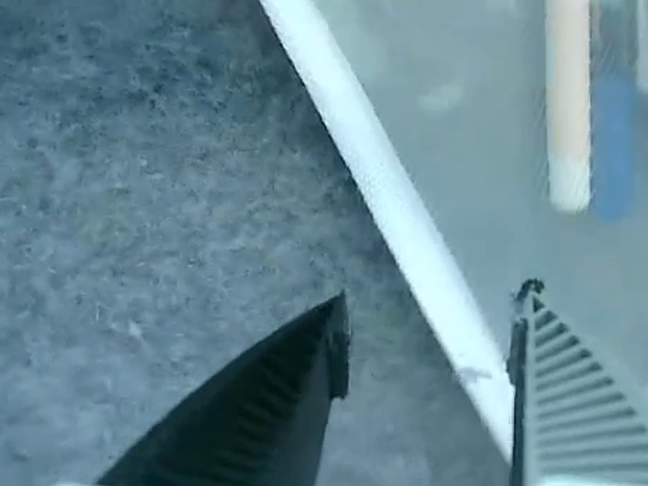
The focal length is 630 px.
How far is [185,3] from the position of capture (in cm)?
19.3

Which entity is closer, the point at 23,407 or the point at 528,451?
the point at 528,451

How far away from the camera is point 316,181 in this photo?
19.9 centimetres

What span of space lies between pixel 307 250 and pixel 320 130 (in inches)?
1.49

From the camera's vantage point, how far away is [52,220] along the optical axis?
209mm

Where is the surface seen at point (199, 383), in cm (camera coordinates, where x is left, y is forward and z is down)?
(4.1, 21.5, 4.6)

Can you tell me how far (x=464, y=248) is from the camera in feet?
0.63

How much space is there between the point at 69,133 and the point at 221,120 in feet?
0.16

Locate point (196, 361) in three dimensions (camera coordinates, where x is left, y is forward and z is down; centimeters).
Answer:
(4.1, 21.3, 3.8)

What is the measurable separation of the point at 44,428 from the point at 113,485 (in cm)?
15.9

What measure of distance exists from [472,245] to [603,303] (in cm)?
4.4

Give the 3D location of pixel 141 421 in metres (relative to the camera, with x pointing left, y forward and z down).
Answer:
(0.060, 0.219, 0.059)

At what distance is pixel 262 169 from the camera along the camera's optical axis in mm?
200

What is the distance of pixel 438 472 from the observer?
21.2cm

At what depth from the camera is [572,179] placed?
0.19m

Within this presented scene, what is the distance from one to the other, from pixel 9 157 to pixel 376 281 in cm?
12.1

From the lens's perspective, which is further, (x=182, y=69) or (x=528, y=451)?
(x=182, y=69)

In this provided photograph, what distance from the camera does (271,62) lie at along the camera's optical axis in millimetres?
193

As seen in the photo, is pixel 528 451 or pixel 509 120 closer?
pixel 528 451

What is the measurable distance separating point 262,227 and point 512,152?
0.265 feet

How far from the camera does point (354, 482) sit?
0.708 feet
